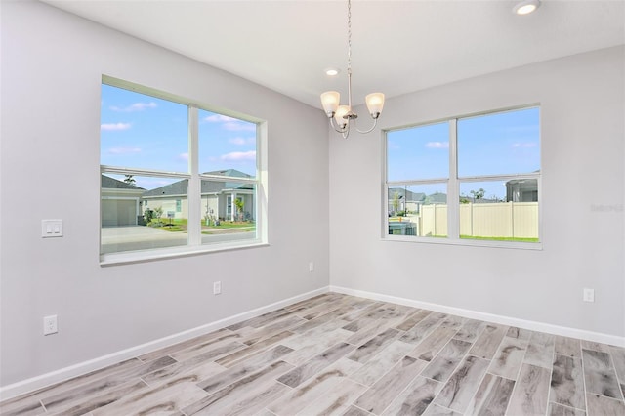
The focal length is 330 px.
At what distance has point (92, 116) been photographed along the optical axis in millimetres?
2516

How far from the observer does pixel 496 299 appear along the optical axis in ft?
11.4

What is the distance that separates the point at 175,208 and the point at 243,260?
3.05 ft

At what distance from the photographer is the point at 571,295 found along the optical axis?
310 centimetres

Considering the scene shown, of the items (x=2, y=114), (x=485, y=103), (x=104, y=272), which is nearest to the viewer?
(x=2, y=114)

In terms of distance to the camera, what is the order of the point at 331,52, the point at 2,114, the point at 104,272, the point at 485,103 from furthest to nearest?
the point at 485,103 → the point at 331,52 → the point at 104,272 → the point at 2,114

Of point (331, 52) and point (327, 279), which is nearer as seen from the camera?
point (331, 52)

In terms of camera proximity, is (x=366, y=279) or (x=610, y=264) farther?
(x=366, y=279)

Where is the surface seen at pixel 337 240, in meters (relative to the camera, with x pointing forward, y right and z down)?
(4.78, 0.36, 0.48)

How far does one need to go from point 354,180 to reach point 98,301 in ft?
10.7

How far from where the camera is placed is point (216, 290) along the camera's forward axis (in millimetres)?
3336

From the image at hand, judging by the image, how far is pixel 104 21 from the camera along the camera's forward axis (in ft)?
8.26

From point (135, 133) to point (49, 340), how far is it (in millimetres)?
1715

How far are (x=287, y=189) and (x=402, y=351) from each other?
7.50 ft

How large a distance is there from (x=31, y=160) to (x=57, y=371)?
4.86 feet

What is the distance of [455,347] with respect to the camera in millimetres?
2873

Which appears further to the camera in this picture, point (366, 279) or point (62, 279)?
point (366, 279)

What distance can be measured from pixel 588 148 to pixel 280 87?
3.18 m

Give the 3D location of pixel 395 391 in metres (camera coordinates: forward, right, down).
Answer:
(2.20, 0.56, 1.23)

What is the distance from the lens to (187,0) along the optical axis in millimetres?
2277

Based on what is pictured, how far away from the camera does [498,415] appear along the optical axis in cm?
194

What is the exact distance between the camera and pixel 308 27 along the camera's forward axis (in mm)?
2605

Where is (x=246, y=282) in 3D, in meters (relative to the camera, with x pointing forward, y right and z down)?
(3.64, -0.74, 0.83)
